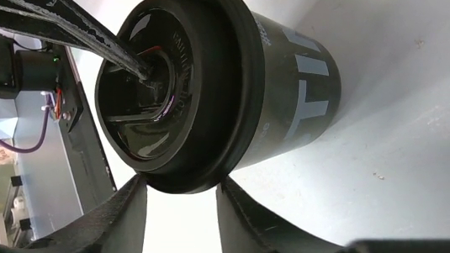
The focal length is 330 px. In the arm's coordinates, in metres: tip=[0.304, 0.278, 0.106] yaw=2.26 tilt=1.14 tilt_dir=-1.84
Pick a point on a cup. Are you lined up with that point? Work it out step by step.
Cup: at (282, 81)
Where the gripper would land if lowered vertically: (296, 164)
Offset right in the image ≈ 0.041 m, ignoring height (the point only appears left of the landing spot because of the viewpoint)
Offset up in the image ≈ 0.040 m
Image right, in the arm's axes = (cos(yaw), sin(yaw)) = (cos(2.26), sin(2.26)) = (-0.636, 0.772)
Image up, in the arm's axes = (-sin(yaw), cos(yaw)) = (-0.772, -0.636)
Move = offset right × image right + offset up × image up = 0.041 × (-0.636, 0.772) + 0.040 × (-0.772, -0.636) = (-0.057, 0.006) m
Goal = tip + move = (0.304, 0.278) + (-0.057, 0.006) = (0.247, 0.284) m
Distance to move = √((-0.057)² + 0.006²) = 0.057 m
Lined up (within 0.02 m)? 0.057 ≥ 0.02, so no
